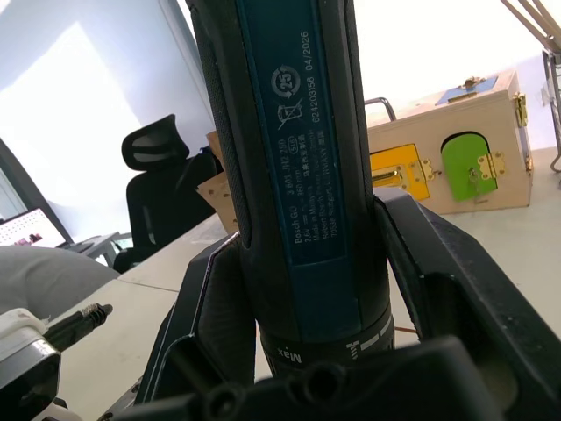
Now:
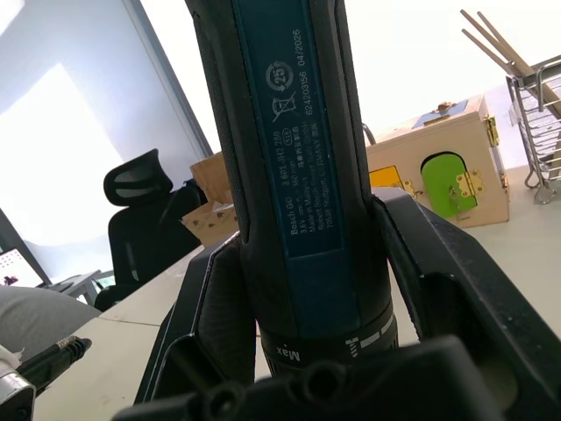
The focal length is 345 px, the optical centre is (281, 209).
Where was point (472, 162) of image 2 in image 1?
[496, 144]
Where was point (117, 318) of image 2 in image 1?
[134, 281]
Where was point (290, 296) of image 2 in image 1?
moved
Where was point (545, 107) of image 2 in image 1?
out of view
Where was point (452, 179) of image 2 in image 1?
[473, 160]
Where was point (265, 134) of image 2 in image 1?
moved
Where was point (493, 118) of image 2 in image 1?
[523, 97]
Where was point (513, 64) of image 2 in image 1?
[551, 39]
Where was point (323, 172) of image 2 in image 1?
moved
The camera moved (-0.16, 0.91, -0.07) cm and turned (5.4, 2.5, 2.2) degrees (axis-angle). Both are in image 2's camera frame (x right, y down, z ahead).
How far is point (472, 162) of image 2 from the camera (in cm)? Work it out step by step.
In image 1: (496, 144)
Lens distortion: small
With the camera's turn undone = (496, 144) rotated by (-5.4, -2.5, -2.2) degrees = (471, 171)
Parallax in y = 171 − 162 = 9 px, too small to triangulate
Depth by eye ≈ 40.7 cm
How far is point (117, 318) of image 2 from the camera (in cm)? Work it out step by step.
In image 1: (134, 281)
Lens distortion: small
With the camera's turn undone = (134, 281) rotated by (-5.4, -2.5, -2.2) degrees = (115, 324)
Parallax in y = 324 − 318 = 6 px, too small to triangulate
Depth by eye ≈ 67.7 cm
